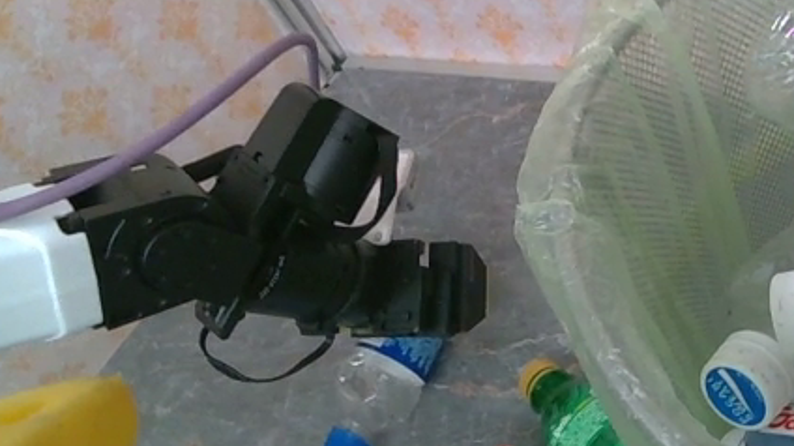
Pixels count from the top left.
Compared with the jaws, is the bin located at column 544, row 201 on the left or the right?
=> right
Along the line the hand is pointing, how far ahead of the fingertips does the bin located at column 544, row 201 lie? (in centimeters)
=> 13.0
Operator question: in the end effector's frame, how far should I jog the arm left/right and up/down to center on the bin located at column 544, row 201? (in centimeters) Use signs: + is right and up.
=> (1.2, -4.6)
